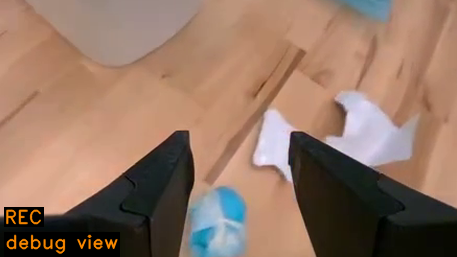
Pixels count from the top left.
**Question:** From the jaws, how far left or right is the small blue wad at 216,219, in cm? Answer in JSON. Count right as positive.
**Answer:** {"right_cm": -0.6}

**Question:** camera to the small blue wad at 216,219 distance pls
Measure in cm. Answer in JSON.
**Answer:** {"answer_cm": 25.5}

